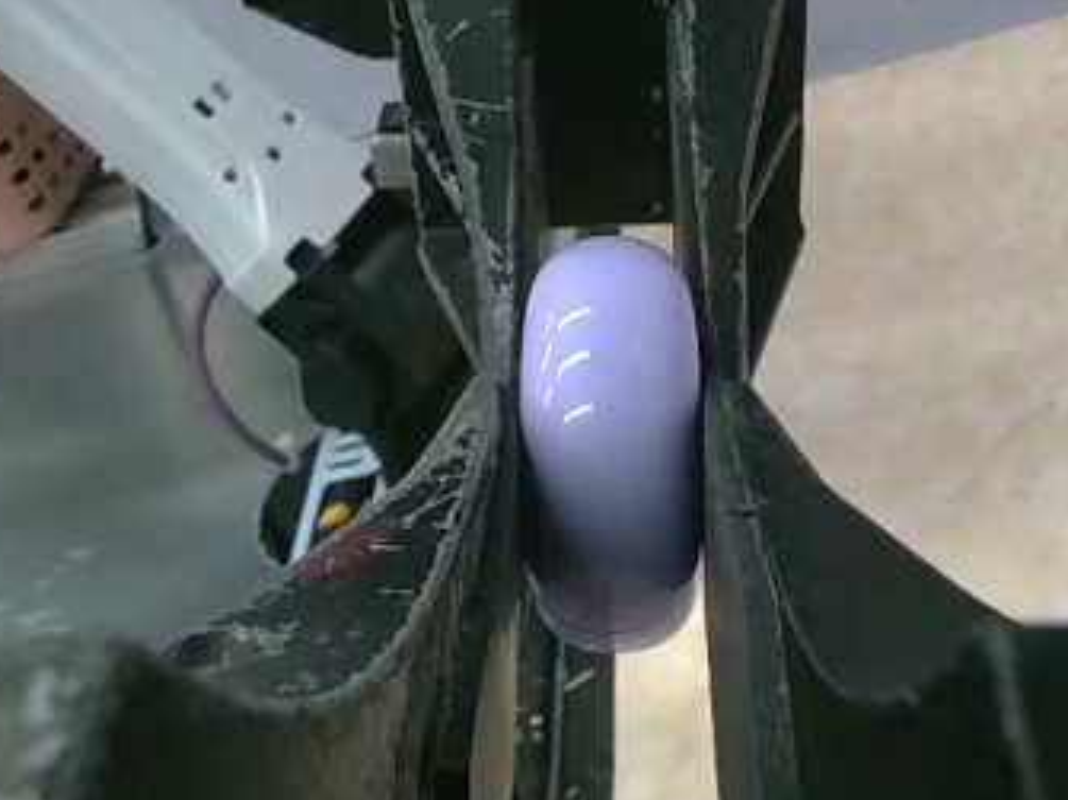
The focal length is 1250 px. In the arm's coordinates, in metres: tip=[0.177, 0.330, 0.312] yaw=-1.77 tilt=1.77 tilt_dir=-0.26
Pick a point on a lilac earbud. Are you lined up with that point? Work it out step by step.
Lilac earbud: at (613, 349)
Where the gripper would land if lowered straight down: (634, 403)
Offset right in the picture ~ 0.003 m
Offset up in the picture ~ -0.008 m (measured in the arm's xy plane; from this camera angle, the point appears above the landing spot)
Picture right, in the arm's axes = (cos(yaw), sin(yaw)) = (cos(-1.77), sin(-1.77)) = (-0.198, -0.980)
Picture up, in the arm's axes = (-sin(yaw), cos(yaw)) = (0.980, -0.198)
Move = offset right * picture right + offset up * picture up = 0.003 * (-0.198, -0.980) + (-0.008) * (0.980, -0.198) = (-0.008, -0.001) m
New position = tip + move = (0.177, 0.330) + (-0.008, -0.001) = (0.169, 0.329) m
Length of the move = sqrt((-0.008)**2 + (-0.001)**2) = 0.008 m
Lined up (within 0.02 m)? 0.008 < 0.02, so yes
